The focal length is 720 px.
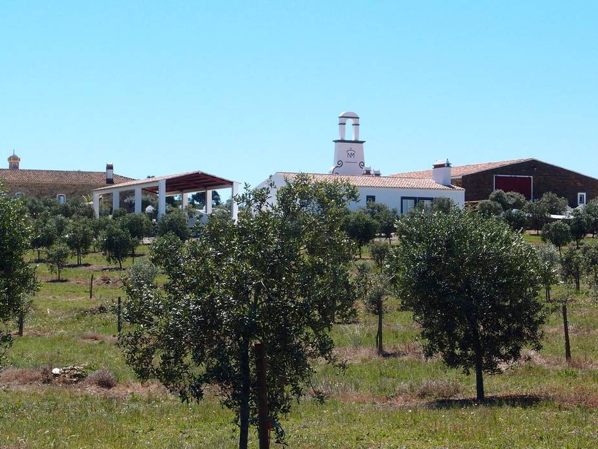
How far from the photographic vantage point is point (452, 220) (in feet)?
64.0

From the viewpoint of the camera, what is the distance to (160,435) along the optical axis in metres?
15.7

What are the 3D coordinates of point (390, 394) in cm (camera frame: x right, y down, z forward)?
(258, 482, 2048)

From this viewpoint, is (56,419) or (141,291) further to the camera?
(56,419)

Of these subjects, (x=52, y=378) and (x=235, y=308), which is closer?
(x=235, y=308)

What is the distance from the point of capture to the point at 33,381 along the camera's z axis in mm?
22205

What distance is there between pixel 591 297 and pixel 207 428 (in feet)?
85.5

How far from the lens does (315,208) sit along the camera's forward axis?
12.2 m

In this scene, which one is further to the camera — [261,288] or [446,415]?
[446,415]

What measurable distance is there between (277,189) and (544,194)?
228ft

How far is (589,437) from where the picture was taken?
14163 mm

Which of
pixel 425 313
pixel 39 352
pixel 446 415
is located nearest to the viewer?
pixel 446 415

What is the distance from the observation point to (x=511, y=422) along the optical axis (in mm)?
15575

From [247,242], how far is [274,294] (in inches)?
37.1

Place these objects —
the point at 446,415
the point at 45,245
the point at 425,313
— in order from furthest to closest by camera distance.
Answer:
the point at 45,245 → the point at 425,313 → the point at 446,415

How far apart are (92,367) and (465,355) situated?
12.0m

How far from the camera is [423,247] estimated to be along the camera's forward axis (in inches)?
757

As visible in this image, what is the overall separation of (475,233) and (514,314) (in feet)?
7.90

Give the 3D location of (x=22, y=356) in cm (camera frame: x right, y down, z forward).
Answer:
(-956, 456, 2488)

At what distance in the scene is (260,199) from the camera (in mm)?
12213

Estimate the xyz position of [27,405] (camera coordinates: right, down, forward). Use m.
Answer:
(-7.12, 4.74, 18.87)

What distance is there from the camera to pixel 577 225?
5793 centimetres

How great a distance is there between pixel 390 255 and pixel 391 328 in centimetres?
1076
